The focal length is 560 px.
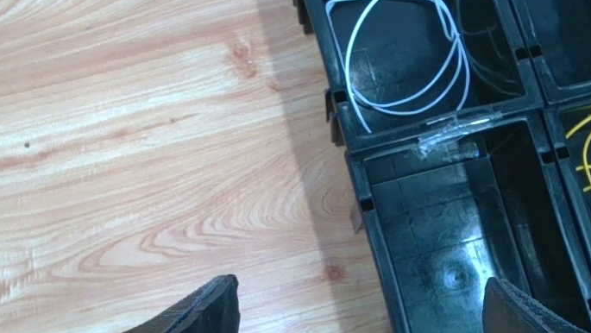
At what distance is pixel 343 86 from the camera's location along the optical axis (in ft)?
1.08

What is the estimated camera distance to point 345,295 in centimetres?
38.1

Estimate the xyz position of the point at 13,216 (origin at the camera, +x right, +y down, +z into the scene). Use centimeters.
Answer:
(-19.3, 3.6, 40.9)

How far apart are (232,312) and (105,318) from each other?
0.912ft

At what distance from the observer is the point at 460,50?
1.339ft

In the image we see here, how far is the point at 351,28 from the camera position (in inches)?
16.74

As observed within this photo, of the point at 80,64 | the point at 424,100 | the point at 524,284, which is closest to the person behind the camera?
the point at 524,284

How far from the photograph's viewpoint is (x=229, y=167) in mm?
408

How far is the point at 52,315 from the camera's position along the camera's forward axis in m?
0.39

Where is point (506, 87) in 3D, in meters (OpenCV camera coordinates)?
(0.133, -0.050, 0.344)

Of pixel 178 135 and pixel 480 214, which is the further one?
pixel 178 135

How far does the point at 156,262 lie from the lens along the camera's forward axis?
39.5cm

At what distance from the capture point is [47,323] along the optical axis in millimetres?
390

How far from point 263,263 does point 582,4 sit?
310 mm

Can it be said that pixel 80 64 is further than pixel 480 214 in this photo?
Yes

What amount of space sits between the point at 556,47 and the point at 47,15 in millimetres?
377

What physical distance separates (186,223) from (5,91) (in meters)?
0.16
